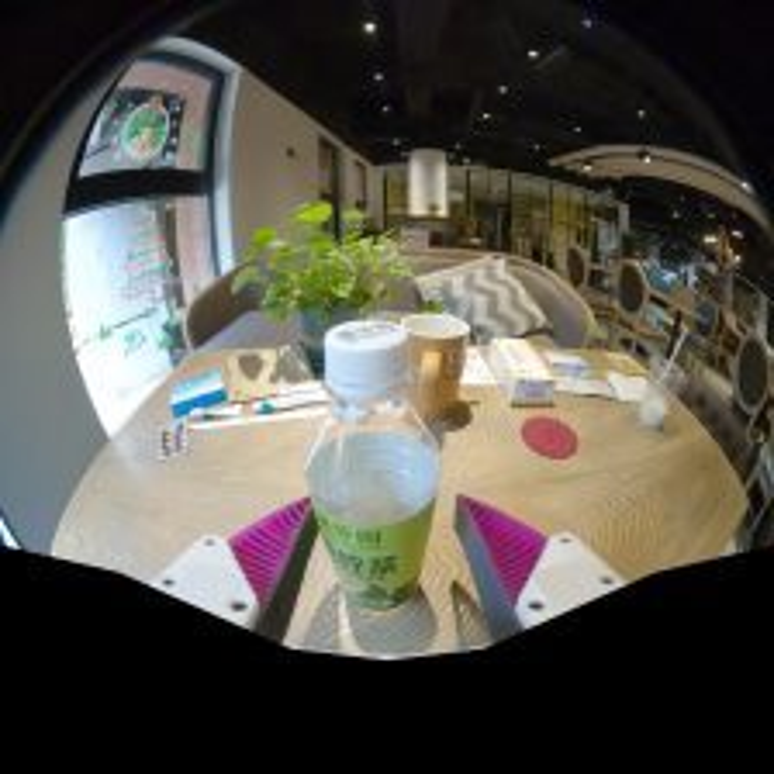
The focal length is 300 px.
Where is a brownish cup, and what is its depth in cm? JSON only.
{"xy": [437, 343], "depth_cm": 34.6}
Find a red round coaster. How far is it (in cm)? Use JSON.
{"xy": [554, 440], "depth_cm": 36.7}
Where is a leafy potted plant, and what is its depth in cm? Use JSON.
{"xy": [319, 278], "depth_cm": 45.5}
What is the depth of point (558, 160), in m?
3.712
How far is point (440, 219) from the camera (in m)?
4.303
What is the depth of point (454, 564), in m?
0.227
